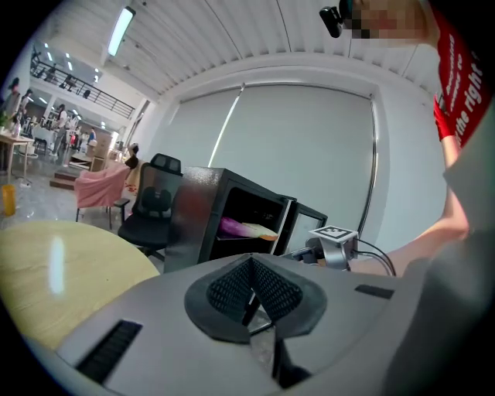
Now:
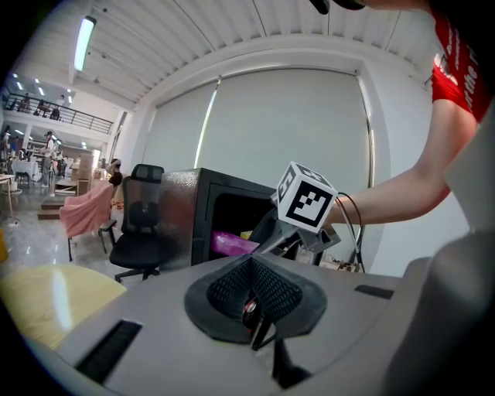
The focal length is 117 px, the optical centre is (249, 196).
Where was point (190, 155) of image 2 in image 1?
[206, 152]
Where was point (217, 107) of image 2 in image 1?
[237, 112]
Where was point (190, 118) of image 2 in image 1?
[211, 118]
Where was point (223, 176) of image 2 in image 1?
[237, 176]
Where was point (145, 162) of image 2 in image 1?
[163, 151]
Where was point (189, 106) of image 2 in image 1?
[211, 106]
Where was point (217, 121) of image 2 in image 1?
[236, 125]
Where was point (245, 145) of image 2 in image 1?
[258, 151]
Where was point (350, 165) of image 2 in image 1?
[352, 182]
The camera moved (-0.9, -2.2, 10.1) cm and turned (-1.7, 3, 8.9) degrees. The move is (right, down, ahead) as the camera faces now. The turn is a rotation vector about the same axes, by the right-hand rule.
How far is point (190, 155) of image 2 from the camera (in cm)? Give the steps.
In image 1: (206, 152)
Lens distortion: too large to triangulate
Depth by eye ≈ 133.5 cm
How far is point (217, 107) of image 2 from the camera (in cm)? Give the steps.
In image 1: (237, 112)
Lens distortion: too large to triangulate
Depth by eye ≈ 122.2 cm
